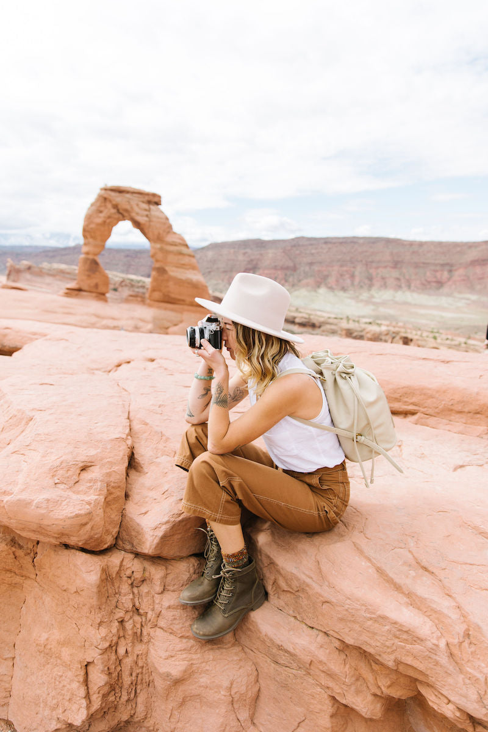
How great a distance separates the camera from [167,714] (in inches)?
92.3

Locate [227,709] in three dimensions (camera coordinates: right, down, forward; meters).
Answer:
(-0.09, 1.78, 2.25)

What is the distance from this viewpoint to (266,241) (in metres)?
74.9

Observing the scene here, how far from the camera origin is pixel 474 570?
2.01 metres

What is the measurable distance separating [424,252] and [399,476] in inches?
2611

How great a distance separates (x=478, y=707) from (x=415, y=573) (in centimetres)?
50

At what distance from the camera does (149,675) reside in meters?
2.39

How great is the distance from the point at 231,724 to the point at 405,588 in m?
1.21

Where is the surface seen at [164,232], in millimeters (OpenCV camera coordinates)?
(-3225, -5424, 17594)

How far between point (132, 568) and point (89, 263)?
1799 centimetres

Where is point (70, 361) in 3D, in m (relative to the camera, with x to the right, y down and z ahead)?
(-1.68, -0.04, 4.20)

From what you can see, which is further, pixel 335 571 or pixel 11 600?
pixel 11 600

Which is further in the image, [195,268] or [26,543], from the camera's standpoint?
[195,268]

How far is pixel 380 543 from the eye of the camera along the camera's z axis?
85.7 inches

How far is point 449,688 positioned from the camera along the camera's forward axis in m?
1.71

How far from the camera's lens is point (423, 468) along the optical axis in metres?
3.16

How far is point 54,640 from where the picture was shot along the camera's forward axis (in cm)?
234

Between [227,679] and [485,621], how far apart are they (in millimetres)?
1308

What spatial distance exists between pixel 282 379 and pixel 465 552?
1239mm

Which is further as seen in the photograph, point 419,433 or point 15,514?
point 419,433

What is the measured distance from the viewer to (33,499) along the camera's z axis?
6.93ft

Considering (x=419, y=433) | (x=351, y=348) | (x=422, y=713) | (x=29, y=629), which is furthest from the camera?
(x=351, y=348)

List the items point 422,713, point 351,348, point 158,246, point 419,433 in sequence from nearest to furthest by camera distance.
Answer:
point 422,713 < point 419,433 < point 351,348 < point 158,246
